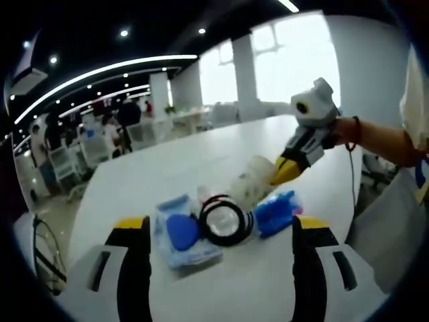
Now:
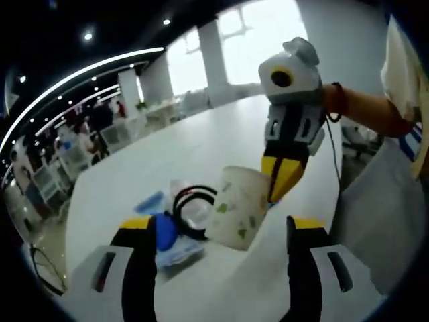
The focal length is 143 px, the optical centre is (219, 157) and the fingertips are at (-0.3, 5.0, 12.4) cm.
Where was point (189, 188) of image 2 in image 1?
[217, 196]
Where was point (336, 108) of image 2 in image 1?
[352, 138]
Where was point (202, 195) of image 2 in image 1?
[228, 204]
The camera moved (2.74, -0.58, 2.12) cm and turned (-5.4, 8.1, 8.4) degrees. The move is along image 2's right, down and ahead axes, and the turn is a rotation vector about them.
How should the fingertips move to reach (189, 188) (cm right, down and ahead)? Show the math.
Same point in image 1: (217, 196)
Lens distortion: too large to triangulate
Estimated depth ≈ 26.8 cm
Right of the camera ≈ -5.9 cm
Down from the camera ≈ 6.0 cm
From the fingertips = (right, down, depth) − fingertips = (-5.9, 6.0, 26.8) − (-0.3, 5.0, 12.4) = (-5.6, 1.0, 14.4) cm
Is that point where the fingertips would close? no
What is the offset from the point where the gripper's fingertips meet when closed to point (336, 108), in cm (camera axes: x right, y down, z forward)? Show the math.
Same point in image 1: (352, 138)
Lens distortion: too large to triangulate
Estimated depth ≈ 15.4 cm
Right of the camera ≈ 17.8 cm
Down from the camera ≈ -7.5 cm
From the fingertips = (right, down, depth) − fingertips = (17.8, -7.5, 15.4) − (-0.3, 5.0, 12.4) = (18.1, -12.5, 3.0) cm
Is that point where the fingertips would close? no
